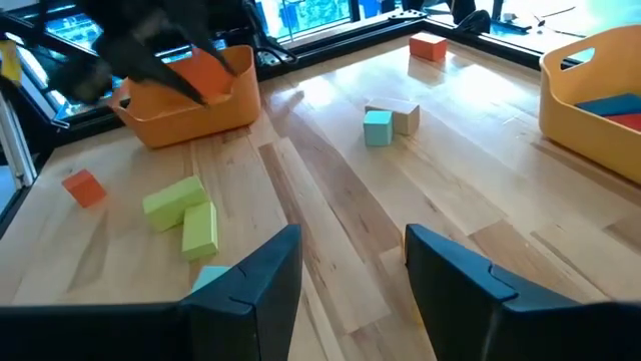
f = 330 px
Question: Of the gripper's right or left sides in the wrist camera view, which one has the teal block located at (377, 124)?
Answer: right

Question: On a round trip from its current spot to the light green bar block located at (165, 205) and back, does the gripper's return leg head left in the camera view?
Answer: no

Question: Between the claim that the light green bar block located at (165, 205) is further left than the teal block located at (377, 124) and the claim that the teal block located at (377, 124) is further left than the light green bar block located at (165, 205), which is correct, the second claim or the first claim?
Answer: the first claim

